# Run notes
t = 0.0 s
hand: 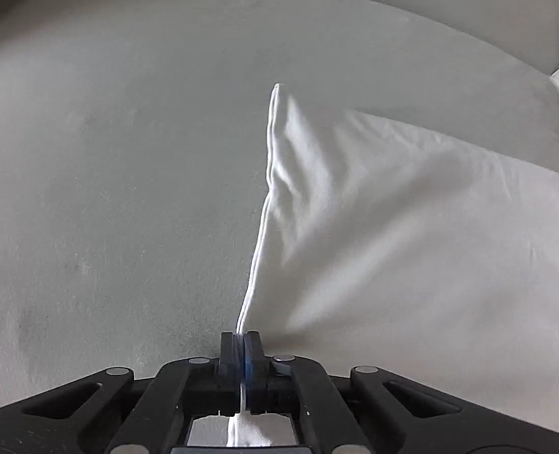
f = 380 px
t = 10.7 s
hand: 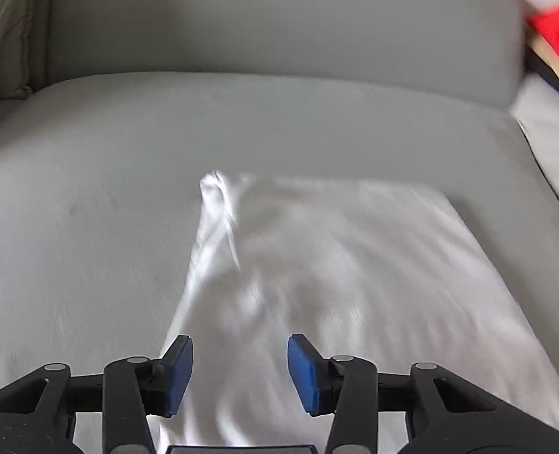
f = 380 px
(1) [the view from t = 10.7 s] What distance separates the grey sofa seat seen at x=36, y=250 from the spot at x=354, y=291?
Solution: Close to 24.8 cm.
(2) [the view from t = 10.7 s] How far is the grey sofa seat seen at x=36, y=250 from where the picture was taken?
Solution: Approximately 26.0 cm.
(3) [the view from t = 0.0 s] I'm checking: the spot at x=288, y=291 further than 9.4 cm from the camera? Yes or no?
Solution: yes
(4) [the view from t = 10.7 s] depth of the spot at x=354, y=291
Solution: It's about 25.0 cm away.
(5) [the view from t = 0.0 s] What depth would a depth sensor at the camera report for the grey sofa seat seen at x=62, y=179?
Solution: Its depth is about 22.1 cm.
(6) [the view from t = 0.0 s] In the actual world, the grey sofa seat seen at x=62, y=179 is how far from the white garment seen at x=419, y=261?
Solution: approx 23.8 cm
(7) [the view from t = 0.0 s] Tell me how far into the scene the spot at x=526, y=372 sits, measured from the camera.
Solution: Looks like 19.5 cm.
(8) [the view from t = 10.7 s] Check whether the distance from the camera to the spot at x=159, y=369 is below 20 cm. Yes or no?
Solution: yes
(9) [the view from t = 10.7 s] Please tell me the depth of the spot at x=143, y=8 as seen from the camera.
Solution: It's 56.7 cm away.
